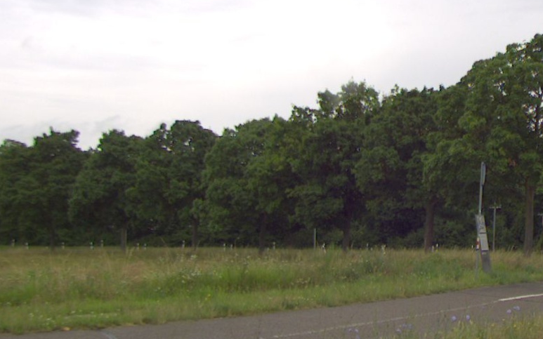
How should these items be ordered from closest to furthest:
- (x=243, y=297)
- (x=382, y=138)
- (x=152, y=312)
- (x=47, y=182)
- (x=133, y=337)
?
(x=133, y=337), (x=152, y=312), (x=243, y=297), (x=382, y=138), (x=47, y=182)

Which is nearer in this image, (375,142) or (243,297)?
(243,297)

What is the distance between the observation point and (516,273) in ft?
67.9

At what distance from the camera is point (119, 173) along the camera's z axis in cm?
7717

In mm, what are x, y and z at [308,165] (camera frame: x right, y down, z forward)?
(2625, -245, 49131)

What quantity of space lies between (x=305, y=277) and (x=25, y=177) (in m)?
74.0

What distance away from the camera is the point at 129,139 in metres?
79.7

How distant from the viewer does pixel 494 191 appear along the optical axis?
33.5 m

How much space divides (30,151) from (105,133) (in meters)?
10.6

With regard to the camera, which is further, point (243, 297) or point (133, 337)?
point (243, 297)

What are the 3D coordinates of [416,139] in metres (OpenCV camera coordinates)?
(8.48, -1.76, 40.34)

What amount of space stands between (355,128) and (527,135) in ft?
64.1

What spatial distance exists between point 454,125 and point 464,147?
3.88 m

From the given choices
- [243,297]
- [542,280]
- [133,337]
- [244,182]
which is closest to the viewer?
[133,337]

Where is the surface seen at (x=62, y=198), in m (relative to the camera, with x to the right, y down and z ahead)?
(-22.86, 3.31, 83.51)

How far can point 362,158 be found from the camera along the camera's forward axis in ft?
134

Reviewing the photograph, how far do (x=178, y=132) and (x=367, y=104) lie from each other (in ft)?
88.4

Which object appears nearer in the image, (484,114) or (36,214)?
(484,114)

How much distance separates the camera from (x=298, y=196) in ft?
171

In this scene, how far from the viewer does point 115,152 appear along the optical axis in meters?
78.4

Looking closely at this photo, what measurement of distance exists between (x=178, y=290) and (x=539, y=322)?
19.1 feet

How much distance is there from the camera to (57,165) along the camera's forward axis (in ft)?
277

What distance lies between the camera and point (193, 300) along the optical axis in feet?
35.7
